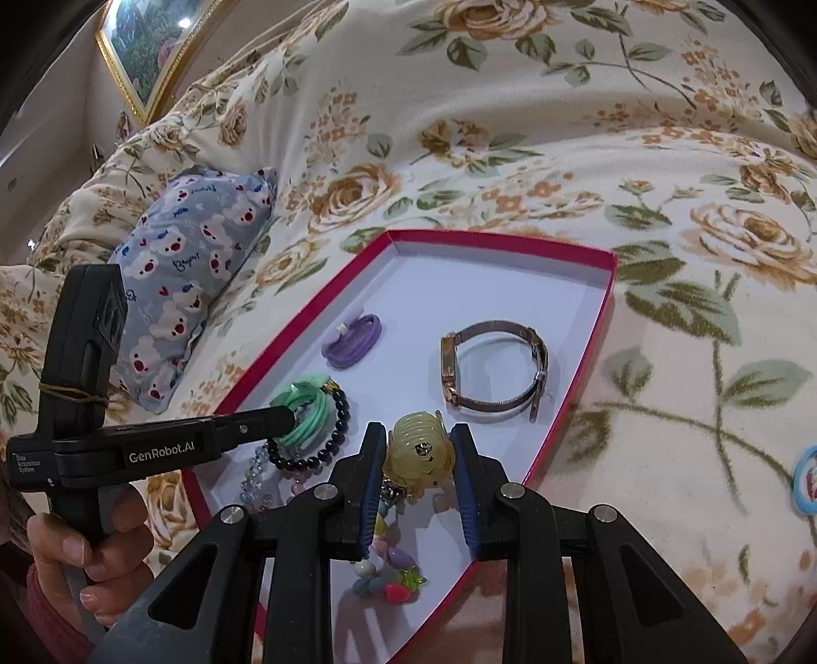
### With the gripper camera view in mind, would the watch be narrower than 0.9 in?
No.

### To reach the blue bear-print pillow at <194, 238>, which way would the watch need to slide across the image, right or left?
Left.

### If the blue bear-print pillow at <194, 238> stays put, which way does the tray at <429, 284> go to reach it, right or left?
Left.

### In the wrist camera image, which vertical direction is the blue bear-print pillow at <194, 238> from the watch? Reply with down or up.
Up.

